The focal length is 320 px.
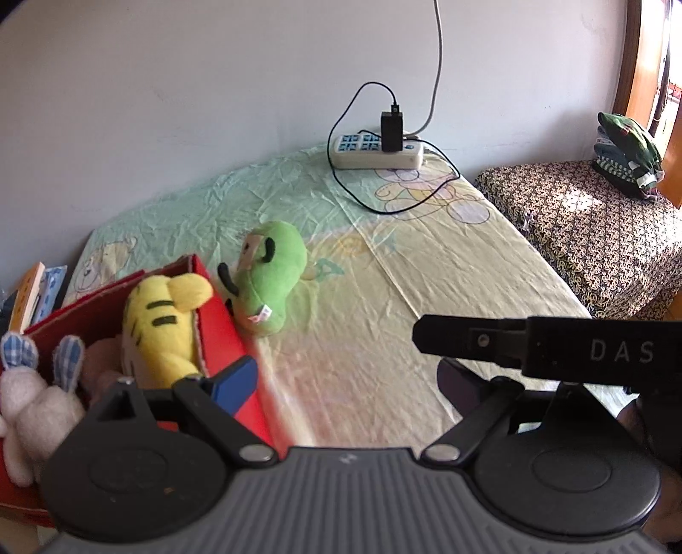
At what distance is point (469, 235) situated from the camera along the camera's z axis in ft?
1.355

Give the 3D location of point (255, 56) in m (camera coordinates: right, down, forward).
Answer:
(-0.177, -0.417, 0.455)

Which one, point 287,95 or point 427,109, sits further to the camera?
point 427,109

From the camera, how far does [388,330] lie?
32.7 cm

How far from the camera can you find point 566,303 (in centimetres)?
32.3

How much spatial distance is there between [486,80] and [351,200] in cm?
52.2

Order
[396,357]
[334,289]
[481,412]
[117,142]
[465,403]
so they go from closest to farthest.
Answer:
[481,412]
[465,403]
[396,357]
[334,289]
[117,142]

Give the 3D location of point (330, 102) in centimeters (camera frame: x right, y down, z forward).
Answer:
(-4.3, -36.9, 57.5)

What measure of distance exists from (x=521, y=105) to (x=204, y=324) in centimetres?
92.1

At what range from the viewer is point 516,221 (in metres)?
0.648

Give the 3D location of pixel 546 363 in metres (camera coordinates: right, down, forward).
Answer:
(0.053, 0.022, 0.073)

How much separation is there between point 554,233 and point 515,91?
0.416 meters

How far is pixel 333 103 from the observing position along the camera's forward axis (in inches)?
22.74

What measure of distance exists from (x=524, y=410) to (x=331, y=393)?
0.745 ft

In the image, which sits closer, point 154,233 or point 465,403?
point 465,403

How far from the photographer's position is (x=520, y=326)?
95 mm

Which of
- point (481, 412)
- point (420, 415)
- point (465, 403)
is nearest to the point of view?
point (481, 412)

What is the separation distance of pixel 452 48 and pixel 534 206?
1.366ft

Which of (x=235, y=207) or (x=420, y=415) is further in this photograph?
(x=235, y=207)

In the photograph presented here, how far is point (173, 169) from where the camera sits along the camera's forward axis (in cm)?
54.9

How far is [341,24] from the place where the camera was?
0.454 meters

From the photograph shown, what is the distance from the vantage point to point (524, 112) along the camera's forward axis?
2.335ft

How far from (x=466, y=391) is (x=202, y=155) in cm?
64.0
